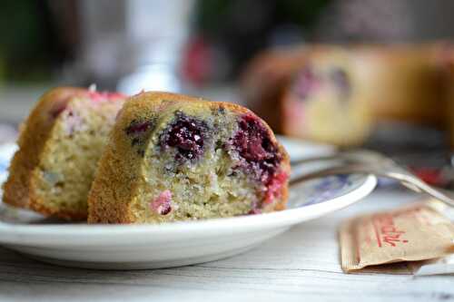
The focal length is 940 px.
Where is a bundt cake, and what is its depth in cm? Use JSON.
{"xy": [344, 89], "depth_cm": 83.1}
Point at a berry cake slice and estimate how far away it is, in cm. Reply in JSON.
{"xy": [188, 163], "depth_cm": 42.0}
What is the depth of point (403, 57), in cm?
83.6
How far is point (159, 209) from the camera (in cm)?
41.6
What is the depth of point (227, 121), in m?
0.426
